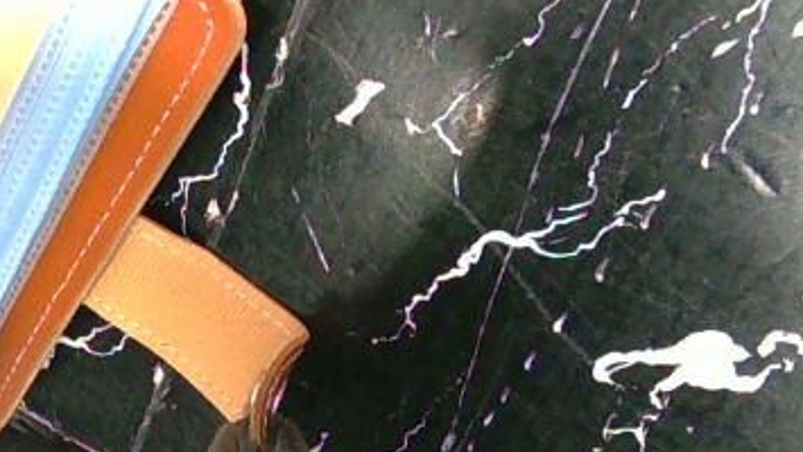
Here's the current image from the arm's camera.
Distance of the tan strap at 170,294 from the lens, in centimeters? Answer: 15.4 centimeters
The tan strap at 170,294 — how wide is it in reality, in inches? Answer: 0.8 inches
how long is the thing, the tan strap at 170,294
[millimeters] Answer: 36 millimeters
